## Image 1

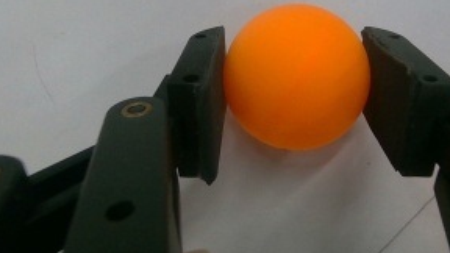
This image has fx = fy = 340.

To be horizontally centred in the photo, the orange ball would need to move left.
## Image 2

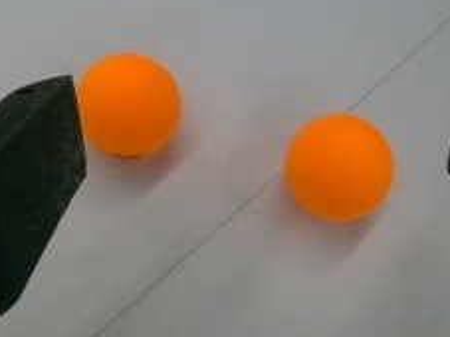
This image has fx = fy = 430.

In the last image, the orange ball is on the right.
